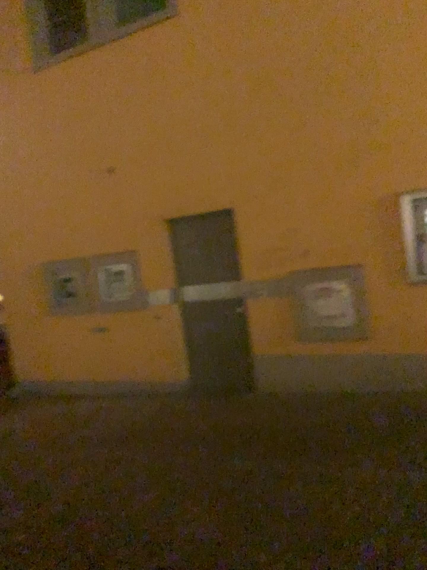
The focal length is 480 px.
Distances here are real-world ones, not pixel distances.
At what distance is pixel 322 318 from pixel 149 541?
2.71 meters

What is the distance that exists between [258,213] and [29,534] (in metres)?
3.39

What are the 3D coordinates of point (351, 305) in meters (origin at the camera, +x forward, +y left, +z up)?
(4.59, -1.33, -0.25)

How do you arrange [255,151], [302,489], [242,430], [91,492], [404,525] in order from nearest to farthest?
[404,525], [302,489], [91,492], [242,430], [255,151]

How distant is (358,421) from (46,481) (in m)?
2.55

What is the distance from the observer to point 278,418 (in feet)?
14.3

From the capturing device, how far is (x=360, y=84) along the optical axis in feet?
14.2

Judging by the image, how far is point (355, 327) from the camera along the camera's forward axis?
460 centimetres

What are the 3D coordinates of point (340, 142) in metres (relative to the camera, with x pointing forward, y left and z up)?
(4.48, -1.19, 1.27)

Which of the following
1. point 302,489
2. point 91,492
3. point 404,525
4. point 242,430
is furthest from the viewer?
point 242,430

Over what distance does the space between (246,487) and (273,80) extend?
3.67m

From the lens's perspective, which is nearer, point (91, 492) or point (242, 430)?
point (91, 492)

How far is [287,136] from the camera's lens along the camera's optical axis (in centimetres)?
470

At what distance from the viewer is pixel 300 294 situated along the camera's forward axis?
4824mm

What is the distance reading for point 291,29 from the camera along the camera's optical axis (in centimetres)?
457

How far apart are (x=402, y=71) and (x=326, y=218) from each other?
141 centimetres

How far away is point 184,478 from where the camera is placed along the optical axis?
3.45m

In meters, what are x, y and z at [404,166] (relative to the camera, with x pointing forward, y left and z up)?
(4.26, -1.70, 0.99)

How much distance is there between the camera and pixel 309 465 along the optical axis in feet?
11.0

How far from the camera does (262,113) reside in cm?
479

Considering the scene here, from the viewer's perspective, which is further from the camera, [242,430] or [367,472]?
[242,430]

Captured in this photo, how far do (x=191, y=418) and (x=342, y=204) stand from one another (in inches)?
99.6

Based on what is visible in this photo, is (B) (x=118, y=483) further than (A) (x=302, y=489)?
Yes
